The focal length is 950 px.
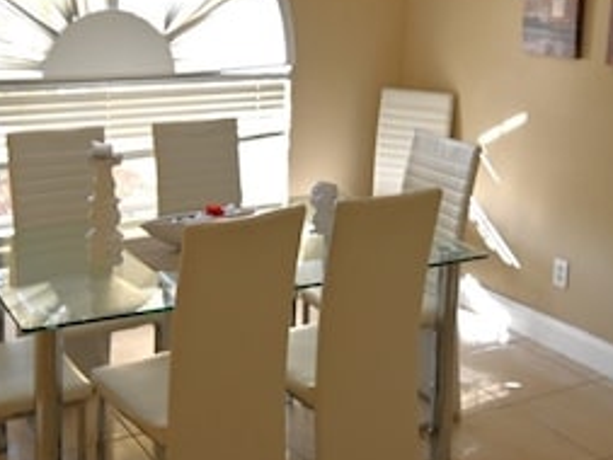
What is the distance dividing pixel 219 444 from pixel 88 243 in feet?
2.68

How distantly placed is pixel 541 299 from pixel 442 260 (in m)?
1.44

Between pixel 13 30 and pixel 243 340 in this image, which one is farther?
pixel 13 30

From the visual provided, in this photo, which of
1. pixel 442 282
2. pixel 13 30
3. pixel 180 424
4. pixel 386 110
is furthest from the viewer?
pixel 386 110

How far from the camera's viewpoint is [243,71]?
176 inches

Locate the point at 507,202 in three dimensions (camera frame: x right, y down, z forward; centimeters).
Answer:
(92, -14, 444)

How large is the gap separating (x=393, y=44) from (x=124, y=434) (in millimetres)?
2459

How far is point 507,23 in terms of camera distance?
14.0 feet

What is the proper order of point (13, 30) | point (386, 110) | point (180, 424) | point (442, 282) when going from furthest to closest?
point (386, 110)
point (13, 30)
point (442, 282)
point (180, 424)

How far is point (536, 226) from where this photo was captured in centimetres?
431

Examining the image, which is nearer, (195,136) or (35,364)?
(35,364)

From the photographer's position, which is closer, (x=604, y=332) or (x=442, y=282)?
(x=442, y=282)

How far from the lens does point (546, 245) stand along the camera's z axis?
4283 mm

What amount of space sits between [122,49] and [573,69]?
193 centimetres

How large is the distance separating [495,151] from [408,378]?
6.04 ft

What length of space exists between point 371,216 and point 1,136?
2.02 meters

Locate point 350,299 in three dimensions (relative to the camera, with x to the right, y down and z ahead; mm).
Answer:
(118, 186, 2664)

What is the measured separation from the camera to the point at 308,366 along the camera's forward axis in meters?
2.89

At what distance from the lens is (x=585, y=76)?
3.95 meters

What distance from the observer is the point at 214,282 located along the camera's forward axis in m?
2.35

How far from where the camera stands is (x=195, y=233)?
2.25 metres

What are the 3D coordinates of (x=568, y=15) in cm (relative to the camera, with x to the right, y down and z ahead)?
(108, -89, 393)

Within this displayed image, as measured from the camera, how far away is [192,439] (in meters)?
2.50
